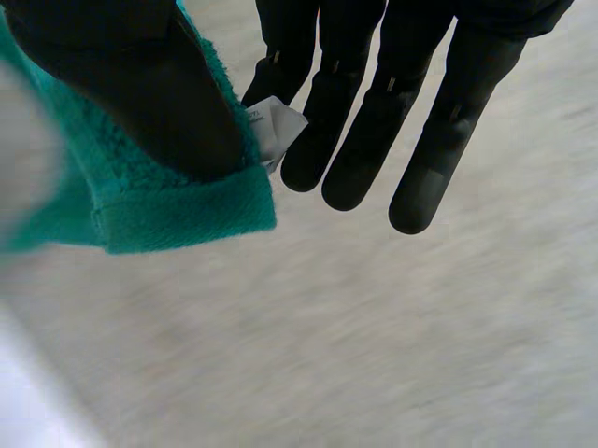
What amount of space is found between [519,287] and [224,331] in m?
0.440

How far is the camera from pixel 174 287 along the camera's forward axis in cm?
49.1

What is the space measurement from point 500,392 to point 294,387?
313 mm

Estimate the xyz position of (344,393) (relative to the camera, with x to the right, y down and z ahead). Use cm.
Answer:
(6.9, 24.5, 52.0)

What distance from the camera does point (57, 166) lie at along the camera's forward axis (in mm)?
475

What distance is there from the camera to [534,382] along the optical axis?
0.556 meters

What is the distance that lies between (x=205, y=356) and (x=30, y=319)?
0.228m

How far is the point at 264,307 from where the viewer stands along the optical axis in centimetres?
50.6

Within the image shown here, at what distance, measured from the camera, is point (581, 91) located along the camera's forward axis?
1.833ft

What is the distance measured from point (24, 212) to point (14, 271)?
0.077 metres

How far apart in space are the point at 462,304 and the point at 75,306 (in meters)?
0.537

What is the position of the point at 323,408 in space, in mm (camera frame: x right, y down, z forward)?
(40, 265, 517)

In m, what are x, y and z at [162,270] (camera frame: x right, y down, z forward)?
(-0.178, 0.066, 0.490)

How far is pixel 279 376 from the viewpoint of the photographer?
20.04 inches

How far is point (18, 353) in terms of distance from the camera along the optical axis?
0.465 metres

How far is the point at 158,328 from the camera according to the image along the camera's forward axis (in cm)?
48.9

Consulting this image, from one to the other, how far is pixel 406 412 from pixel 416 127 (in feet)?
1.360

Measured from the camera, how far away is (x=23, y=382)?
443mm
